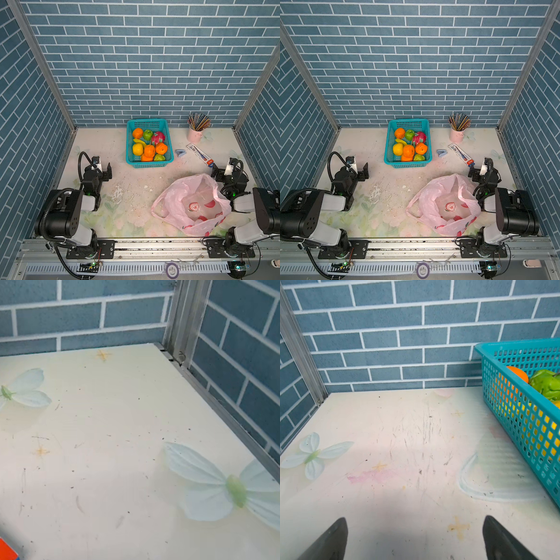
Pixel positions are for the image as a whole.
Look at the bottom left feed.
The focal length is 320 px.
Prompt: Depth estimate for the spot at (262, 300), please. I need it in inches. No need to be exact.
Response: around 17 in

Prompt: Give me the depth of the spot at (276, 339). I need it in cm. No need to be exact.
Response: around 41 cm

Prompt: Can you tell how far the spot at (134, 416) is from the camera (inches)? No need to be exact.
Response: around 14 in

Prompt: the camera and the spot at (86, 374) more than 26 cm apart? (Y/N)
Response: Y

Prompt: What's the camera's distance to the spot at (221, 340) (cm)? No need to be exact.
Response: around 49 cm

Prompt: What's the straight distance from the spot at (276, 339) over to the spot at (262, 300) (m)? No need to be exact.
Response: around 0.05 m

